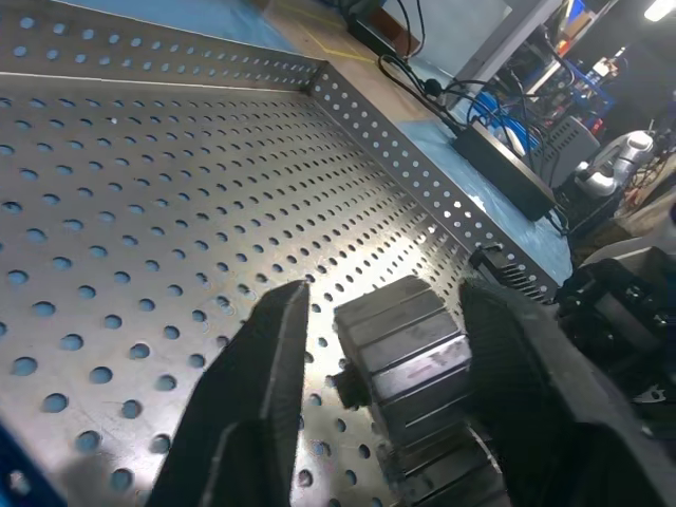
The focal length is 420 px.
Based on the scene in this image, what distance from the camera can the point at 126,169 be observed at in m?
0.202

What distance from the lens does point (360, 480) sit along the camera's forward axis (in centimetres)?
16.5

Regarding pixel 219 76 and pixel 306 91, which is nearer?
pixel 219 76

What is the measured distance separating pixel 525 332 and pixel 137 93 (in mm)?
259

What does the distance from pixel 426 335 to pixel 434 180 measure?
0.343m

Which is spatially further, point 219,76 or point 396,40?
point 396,40

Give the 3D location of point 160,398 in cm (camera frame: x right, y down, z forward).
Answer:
(-6.2, 5.0, 14.1)

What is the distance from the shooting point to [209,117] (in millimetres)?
282

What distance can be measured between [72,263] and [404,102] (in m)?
0.653

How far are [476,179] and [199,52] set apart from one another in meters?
0.500

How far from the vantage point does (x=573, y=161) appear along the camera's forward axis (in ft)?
3.183

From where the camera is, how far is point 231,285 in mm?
196

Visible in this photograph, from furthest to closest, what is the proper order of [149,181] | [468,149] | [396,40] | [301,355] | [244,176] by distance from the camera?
[396,40] > [468,149] > [244,176] > [149,181] > [301,355]

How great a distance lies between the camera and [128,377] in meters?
0.139

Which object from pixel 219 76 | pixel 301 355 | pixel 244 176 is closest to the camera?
pixel 301 355

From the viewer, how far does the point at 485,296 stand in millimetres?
97

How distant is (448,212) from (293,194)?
19.7 centimetres

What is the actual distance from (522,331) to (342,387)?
6.3cm

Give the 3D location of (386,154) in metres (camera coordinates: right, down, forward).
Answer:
(0.048, -0.105, 0.432)

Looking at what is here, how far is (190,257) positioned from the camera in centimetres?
19.2

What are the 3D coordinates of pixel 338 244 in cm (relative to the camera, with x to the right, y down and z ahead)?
(-0.1, -0.7, 27.9)

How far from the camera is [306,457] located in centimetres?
15.8

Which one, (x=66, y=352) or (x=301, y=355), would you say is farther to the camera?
(x=66, y=352)
